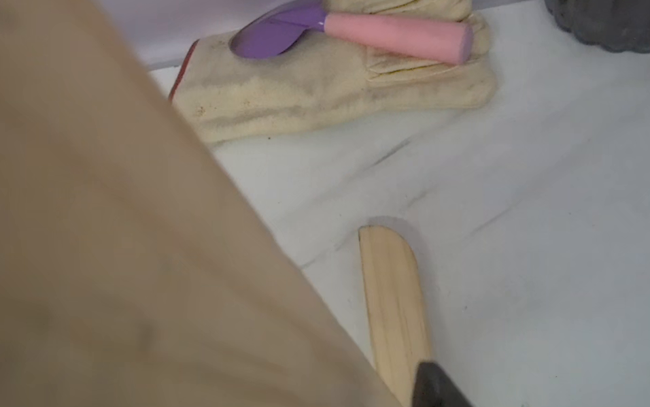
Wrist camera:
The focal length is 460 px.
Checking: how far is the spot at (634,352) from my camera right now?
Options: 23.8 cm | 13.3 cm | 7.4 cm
23.8 cm
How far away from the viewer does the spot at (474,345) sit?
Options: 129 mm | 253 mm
253 mm
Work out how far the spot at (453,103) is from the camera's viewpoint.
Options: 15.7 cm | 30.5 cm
30.5 cm
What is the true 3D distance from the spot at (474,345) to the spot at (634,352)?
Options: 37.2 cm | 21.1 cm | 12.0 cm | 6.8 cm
6.8 cm
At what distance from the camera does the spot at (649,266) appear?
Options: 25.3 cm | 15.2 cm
25.3 cm
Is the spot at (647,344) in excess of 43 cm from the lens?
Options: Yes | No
No
